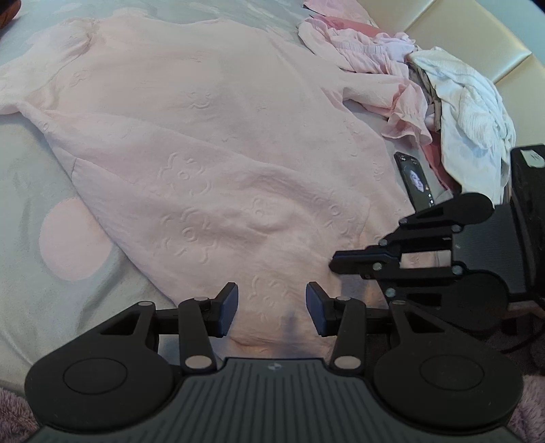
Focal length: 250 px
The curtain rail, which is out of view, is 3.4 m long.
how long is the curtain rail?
3.4 m
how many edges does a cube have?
12 edges
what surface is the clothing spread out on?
a bed with a spotted sheet
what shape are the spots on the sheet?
The spots are round.
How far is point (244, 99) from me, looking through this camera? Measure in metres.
0.254
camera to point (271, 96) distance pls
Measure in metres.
0.281
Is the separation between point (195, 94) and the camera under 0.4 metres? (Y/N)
Y
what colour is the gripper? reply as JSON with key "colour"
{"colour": "black"}
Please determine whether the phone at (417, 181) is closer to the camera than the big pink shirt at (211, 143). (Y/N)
N
